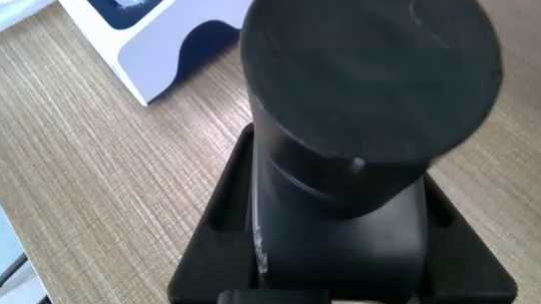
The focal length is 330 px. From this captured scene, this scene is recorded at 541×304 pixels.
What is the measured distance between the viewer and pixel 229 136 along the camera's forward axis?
21.2 centimetres

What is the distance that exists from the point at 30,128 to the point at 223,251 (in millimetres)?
222

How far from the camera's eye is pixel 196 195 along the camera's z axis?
19.9 centimetres

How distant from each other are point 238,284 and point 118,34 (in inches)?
6.46

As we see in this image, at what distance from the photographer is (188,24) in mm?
194

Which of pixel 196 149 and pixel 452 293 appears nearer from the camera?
pixel 452 293

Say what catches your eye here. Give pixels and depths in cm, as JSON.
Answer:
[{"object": "scanner", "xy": [153, 23], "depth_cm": 18.2}]

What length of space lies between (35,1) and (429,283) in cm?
32.0

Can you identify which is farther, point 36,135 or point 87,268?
point 36,135

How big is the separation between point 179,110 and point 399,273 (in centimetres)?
18.7

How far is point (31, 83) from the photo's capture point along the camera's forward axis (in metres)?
0.248

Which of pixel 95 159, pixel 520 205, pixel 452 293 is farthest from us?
pixel 95 159

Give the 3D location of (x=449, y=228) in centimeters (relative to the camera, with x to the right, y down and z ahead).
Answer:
(4.6, 2.0, 8.2)

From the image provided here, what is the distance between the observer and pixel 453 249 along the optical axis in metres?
0.077

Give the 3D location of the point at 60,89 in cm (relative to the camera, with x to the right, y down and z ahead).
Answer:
(-15.2, -4.5, 24.3)

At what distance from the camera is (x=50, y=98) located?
0.240 m

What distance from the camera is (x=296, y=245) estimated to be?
0.069 metres

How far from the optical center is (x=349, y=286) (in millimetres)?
69
